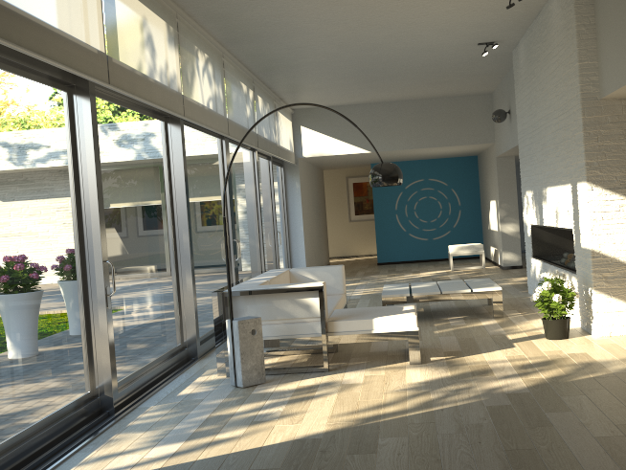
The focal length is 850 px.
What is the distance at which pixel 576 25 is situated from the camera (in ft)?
22.6

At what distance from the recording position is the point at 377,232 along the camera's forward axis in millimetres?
18228

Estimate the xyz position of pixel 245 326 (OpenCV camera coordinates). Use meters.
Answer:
(-0.47, 0.64, 5.97)

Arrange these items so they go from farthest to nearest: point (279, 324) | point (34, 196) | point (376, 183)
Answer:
point (376, 183)
point (279, 324)
point (34, 196)

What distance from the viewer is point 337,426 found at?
15.4 feet

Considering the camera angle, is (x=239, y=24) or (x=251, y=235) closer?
(x=239, y=24)

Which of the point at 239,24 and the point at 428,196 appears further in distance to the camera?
the point at 428,196

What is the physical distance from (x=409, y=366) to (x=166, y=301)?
6.79 feet

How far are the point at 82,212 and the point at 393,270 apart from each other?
1141 centimetres

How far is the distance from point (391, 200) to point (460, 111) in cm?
395

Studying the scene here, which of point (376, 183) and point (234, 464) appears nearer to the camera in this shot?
point (234, 464)

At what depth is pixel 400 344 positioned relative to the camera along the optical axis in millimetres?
7369

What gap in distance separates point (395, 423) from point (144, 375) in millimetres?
2258

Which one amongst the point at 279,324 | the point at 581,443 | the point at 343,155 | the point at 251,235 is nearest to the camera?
the point at 581,443

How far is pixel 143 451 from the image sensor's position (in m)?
4.49

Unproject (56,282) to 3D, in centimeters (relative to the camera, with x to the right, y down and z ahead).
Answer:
(-151, 28, 506)

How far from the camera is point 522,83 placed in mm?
9941

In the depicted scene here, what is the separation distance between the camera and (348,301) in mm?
11315

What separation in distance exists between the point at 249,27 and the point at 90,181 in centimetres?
341

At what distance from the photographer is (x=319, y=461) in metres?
4.04

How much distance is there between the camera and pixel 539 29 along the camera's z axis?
858 cm

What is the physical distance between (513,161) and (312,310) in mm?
9009

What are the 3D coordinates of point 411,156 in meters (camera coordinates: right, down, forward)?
(1.94, -1.55, 16.71)
